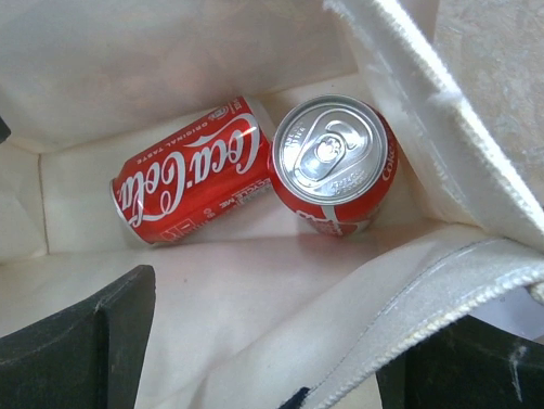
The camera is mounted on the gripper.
For this photo, is point (229, 177) or point (442, 18) closer to the camera?
[A] point (229, 177) [B] point (442, 18)
A
Please report the distance between the lens and point (137, 87).
[A] 20.9 centimeters [B] 30.5 centimeters
B
How much distance separates the camera from point (234, 102)?
[A] 54.3 centimeters [B] 28.4 centimeters
B
depth of point (507, 271)
[A] 7.4 centimeters [B] 11.9 centimeters
A
quick q: point (176, 169) under 10 centimeters from the cam?
[A] Yes [B] No
B
Estimate depth: point (121, 92).
[A] 30.6 centimeters [B] 49.1 centimeters
A
